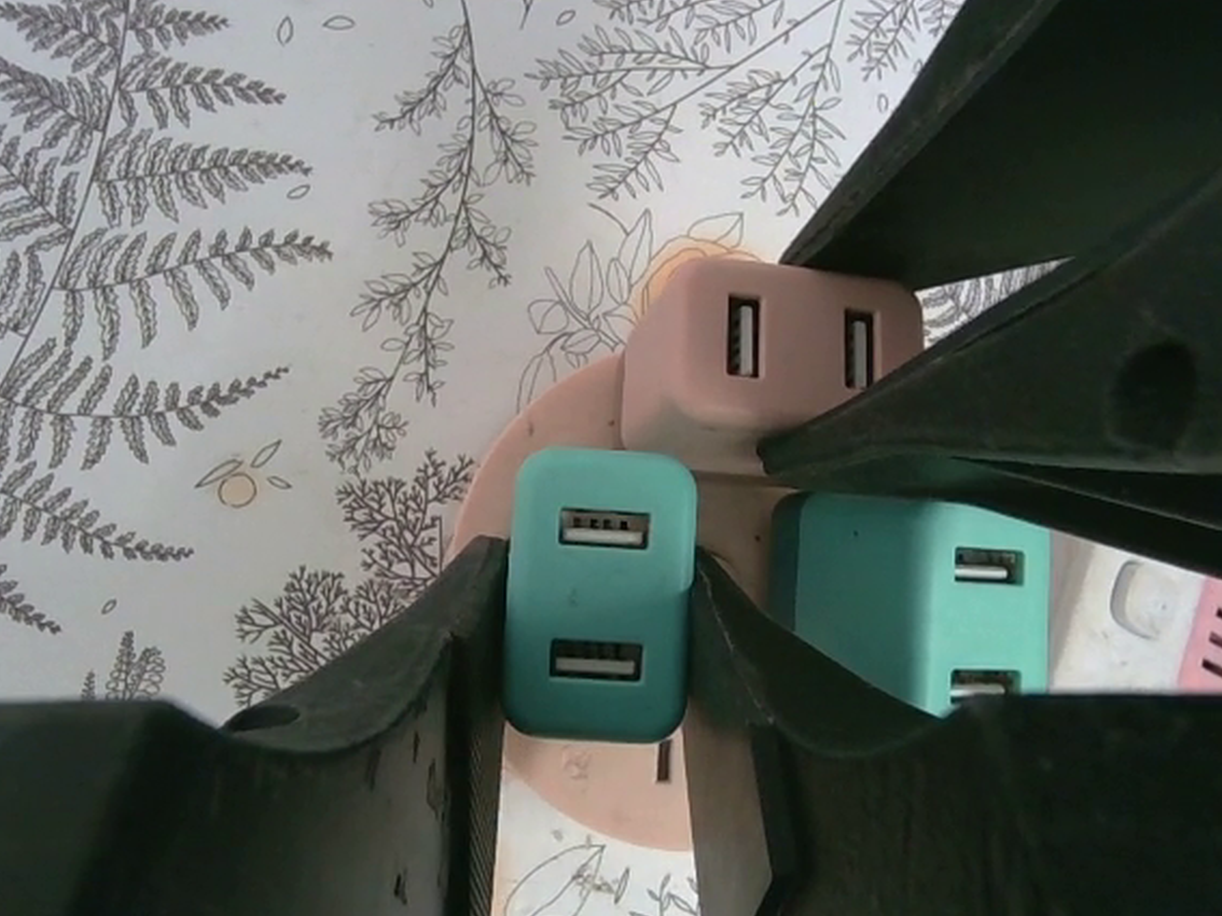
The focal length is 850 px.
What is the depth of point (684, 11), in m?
0.217
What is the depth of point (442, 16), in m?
0.203
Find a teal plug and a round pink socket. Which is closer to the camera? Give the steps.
Teal plug: at (598, 632), depth ~ 11.5 cm
Round pink socket: at (561, 421), depth ~ 16.4 cm
Compare the depths: 11.5 < 16.4
Answer: teal plug
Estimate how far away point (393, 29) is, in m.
0.199
